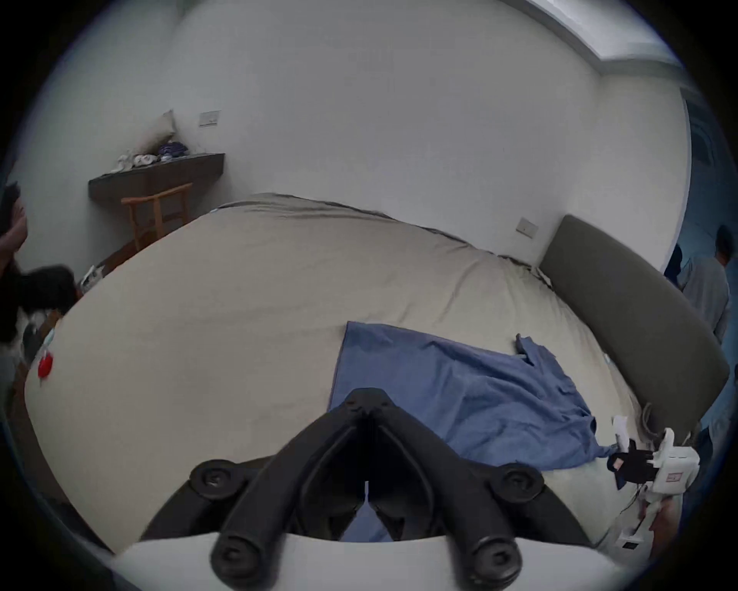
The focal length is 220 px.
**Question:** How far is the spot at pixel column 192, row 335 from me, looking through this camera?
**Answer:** 30.6 centimetres from the camera.

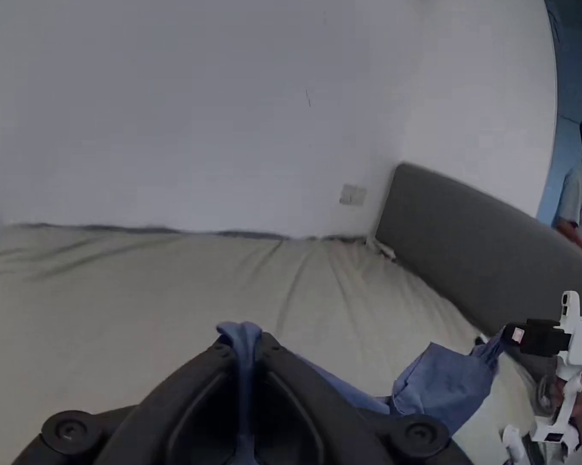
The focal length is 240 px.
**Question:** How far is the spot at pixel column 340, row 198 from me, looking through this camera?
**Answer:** 126.4 centimetres from the camera.

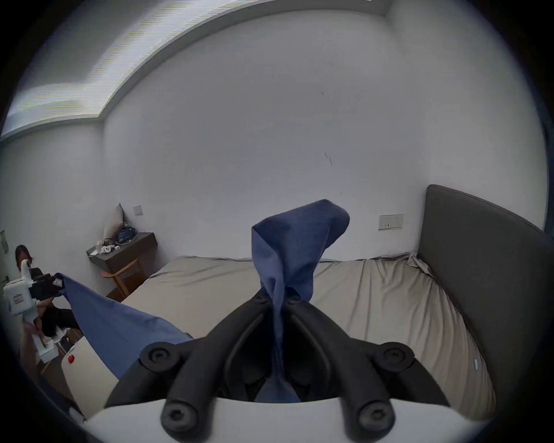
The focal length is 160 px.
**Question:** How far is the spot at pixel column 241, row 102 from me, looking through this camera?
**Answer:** 82.0 centimetres from the camera.

